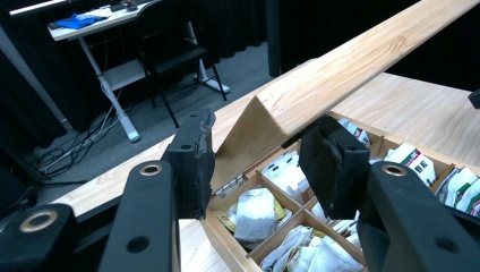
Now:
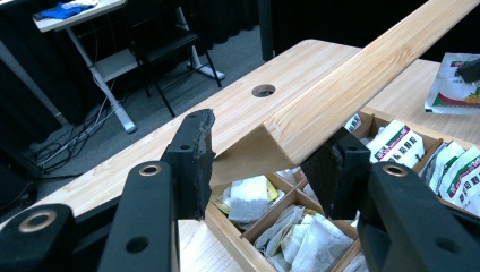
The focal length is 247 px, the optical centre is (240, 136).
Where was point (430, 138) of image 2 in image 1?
[442, 163]
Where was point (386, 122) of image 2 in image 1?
[396, 145]
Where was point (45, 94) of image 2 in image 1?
[53, 100]
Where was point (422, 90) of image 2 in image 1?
[430, 113]
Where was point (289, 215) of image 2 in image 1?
[296, 236]
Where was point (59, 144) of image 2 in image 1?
[62, 150]
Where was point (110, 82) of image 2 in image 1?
[117, 91]
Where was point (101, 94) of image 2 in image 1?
[107, 103]
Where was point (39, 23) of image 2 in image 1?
[53, 32]
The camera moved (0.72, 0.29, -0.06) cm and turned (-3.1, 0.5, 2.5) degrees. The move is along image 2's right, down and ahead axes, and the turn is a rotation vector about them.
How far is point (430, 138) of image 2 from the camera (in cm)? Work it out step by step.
Match in image 1: (442, 163)
Lens distortion: small
With the camera's turn undone = (442, 163) rotated by (3.1, -0.5, -2.5) degrees = (438, 141)
Disparity in x = 438 - 430 = 8 px, too small to triangulate
Depth by eye ~ 24.9 cm
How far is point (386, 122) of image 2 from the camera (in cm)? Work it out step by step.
Match in image 1: (396, 145)
Lens distortion: small
With the camera's turn undone = (396, 145) rotated by (3.1, -0.5, -2.5) degrees = (393, 125)
Disparity in x = 393 - 386 = 7 px, too small to triangulate
Depth by eye ~ 27.9 cm
